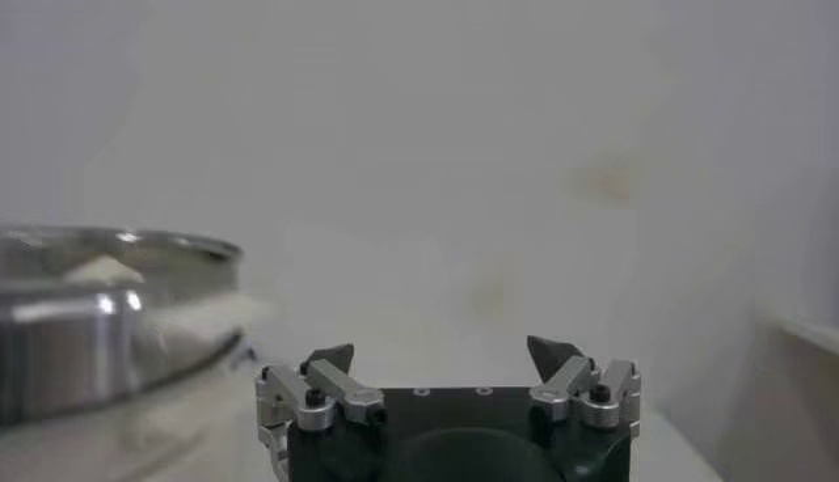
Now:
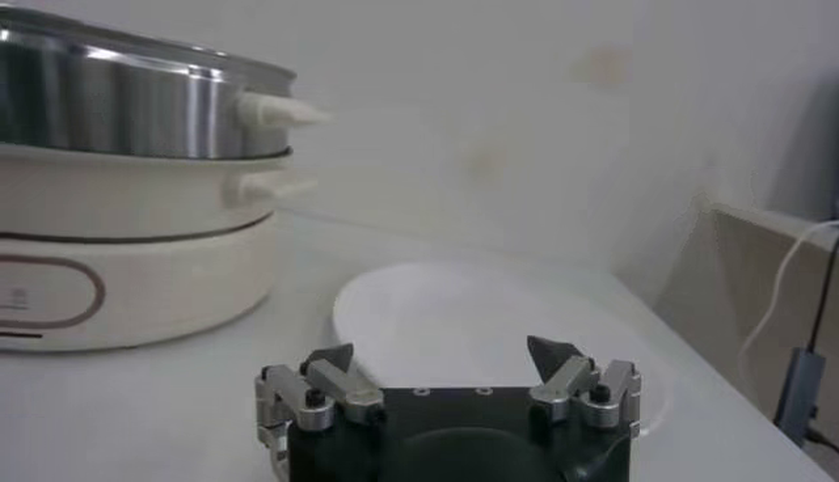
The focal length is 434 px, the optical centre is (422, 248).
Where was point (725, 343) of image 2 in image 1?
out of view
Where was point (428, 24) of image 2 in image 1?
[412, 157]
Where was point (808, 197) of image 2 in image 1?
out of view
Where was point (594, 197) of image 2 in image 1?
[621, 322]
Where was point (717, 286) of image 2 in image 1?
[798, 418]
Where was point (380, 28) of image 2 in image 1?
[363, 166]
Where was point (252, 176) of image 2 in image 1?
[155, 416]
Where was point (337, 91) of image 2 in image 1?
[323, 232]
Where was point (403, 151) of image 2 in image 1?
[398, 289]
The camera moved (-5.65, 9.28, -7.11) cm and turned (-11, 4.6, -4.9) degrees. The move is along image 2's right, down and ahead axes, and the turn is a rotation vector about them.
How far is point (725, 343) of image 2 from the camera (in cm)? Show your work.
In image 1: out of view, so can't triangulate
Depth ≈ 78.8 cm
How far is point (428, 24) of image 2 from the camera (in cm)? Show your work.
In image 1: (412, 157)
Lens distortion: small
Without the rotation = (412, 157) rotated by (11, -4.6, 4.9) degrees = (387, 62)
Shift in x = 387 - 428 = -41 px
Pixels from centre = 387 - 422 = -35 px
Depth = (focal length × move right - pixels from centre × move ahead) / shift = (434 × (-5.65) - (-35) × (-7.11)) / (-41) = (-2452.1 - 248.85) / (-41) = -2700.95 / (-41) = 65.9 cm
